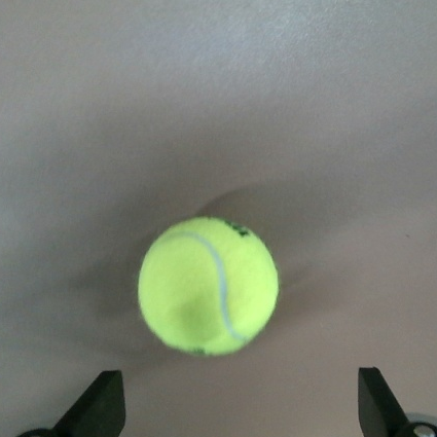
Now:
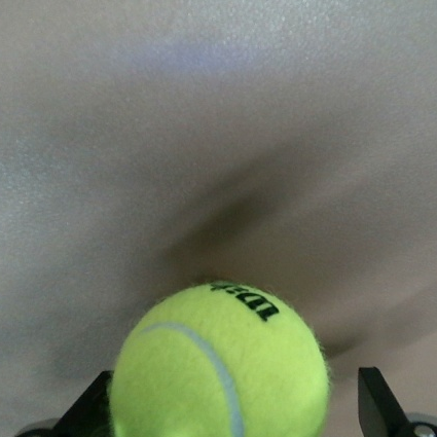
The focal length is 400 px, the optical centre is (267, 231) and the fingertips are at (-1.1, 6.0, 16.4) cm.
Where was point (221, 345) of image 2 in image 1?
[216, 244]
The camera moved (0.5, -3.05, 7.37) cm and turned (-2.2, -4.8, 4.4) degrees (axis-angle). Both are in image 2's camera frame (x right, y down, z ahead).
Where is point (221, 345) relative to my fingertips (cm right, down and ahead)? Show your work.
In image 1: (216, 244)
Lens distortion: small
With the camera's turn undone = (216, 244) rotated by (2.2, 4.8, -4.4) degrees = (250, 231)
Parallax in y = 231 - 345 = -114 px
Pixels from centre = 231 - 231 = 0 px
Depth = (focal length * move down - pixels from centre * move ahead) / parallax = (400 * (-3.05) - 0 * 7.37) / (-114) = (-1220 - 0) / (-114) = -1220 / (-114) = 10.7 cm
Right of the camera = (x - centre x) * depth / focal length = (221 - 267) * 10.7 / 400 = -1.2 cm
Down from the camera = (y - centre y) * depth / focal length = (345 - 231) * 10.7 / 400 = 3.0 cm
From the fingertips = (right, down, depth) - fingertips = (-1.2, 3.0, 10.7) - (-1.1, 6.0, 16.4) = (-0.1, -3.0, -5.7) cm
Between the fingers? no
